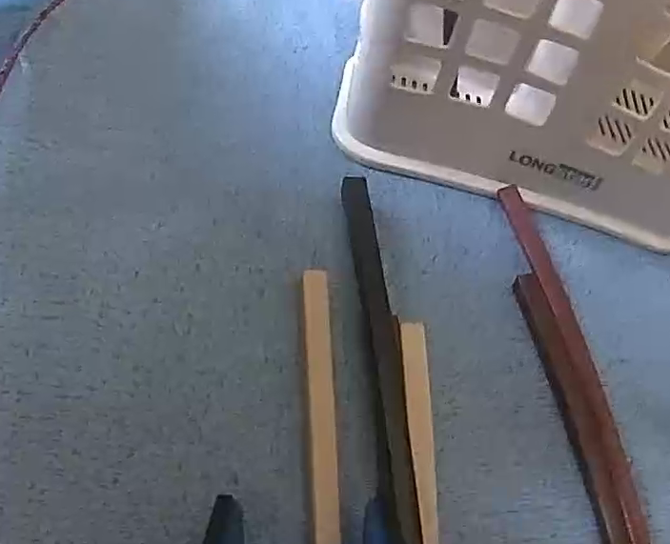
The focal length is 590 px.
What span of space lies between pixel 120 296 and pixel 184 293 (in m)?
0.017

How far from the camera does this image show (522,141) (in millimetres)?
179

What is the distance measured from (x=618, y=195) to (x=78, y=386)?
178 millimetres

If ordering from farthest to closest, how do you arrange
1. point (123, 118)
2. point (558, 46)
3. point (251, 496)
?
1. point (123, 118)
2. point (558, 46)
3. point (251, 496)

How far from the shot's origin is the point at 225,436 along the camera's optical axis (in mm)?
131

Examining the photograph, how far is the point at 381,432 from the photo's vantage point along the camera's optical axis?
0.457 feet

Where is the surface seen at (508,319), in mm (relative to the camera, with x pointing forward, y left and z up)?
(168, -51, -13)

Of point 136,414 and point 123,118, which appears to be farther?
point 123,118

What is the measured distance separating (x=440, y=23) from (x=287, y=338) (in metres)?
0.096

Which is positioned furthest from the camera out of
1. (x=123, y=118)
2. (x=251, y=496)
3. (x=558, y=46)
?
(x=123, y=118)

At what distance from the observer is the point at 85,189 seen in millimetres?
158

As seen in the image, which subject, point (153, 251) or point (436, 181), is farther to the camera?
point (436, 181)

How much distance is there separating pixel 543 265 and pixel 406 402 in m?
0.068

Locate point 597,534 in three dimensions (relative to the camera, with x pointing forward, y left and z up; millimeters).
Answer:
(133, -71, -67)

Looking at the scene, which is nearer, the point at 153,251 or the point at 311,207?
the point at 153,251

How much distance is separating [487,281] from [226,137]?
9.3 cm

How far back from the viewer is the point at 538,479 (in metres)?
0.140

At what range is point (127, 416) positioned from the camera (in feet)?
0.420

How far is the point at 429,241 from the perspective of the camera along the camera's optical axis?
179 millimetres

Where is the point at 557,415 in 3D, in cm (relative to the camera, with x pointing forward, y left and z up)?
(15.2, -6.3, -3.8)

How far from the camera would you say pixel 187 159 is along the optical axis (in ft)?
0.575

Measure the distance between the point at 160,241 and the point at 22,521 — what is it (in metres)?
0.082

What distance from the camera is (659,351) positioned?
17.0cm
